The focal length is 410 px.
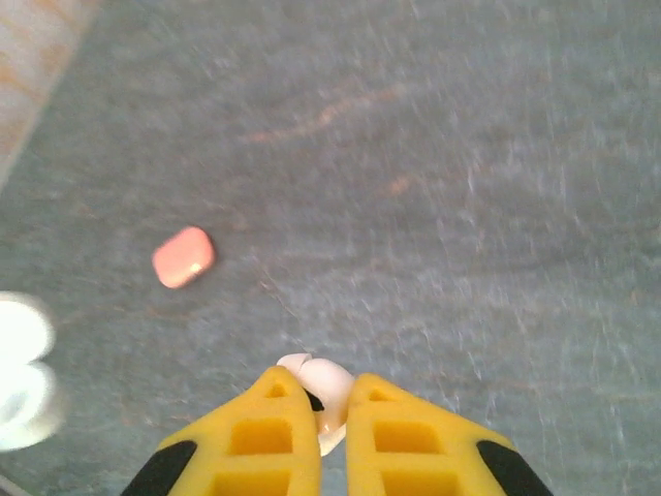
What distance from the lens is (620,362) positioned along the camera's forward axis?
267 mm

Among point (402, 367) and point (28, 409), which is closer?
point (28, 409)

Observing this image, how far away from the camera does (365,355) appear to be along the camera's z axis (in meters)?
0.321

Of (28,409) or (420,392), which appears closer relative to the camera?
(28,409)

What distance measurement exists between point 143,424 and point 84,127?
39.2cm

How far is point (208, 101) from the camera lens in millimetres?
470

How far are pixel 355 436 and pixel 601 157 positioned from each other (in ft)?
1.098

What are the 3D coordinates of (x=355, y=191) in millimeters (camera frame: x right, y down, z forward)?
(19, -48, 370)

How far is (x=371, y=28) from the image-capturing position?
1.403ft

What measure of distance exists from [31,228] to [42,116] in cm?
18.1

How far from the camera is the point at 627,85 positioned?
0.324 meters

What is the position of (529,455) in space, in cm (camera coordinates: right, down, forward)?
(12.9, 14.0, 26.6)

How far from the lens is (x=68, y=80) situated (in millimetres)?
577

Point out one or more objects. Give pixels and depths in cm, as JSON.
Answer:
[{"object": "pink case", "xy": [184, 257], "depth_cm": 38.4}]

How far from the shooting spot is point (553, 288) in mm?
294

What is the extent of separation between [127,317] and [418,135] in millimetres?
337

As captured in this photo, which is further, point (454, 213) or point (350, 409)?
point (454, 213)

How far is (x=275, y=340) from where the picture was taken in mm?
349
